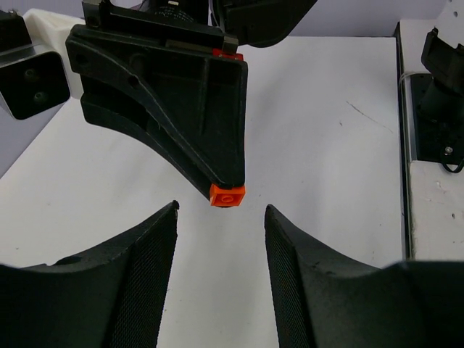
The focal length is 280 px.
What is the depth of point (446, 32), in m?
0.337
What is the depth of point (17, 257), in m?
0.436
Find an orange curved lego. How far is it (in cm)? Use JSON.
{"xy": [221, 197], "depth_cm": 14.3}
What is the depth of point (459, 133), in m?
0.420
